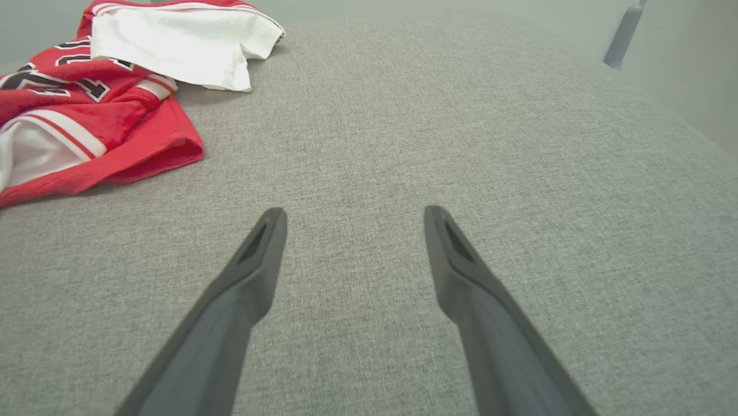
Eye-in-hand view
Estimate the real-world distance between the surface at <99, 120> and the surface at <385, 381>.
a. 47 mm
b. 220 mm
c. 102 mm
=> b
Please verify whether the lens is less than 300 mm from the surface at <456, 159>.
a. No
b. Yes
=> b
If I drew a straight line from the surface at <690, 212> to the surface at <396, 309>, how long would it be?
a. 178 mm
b. 86 mm
=> a
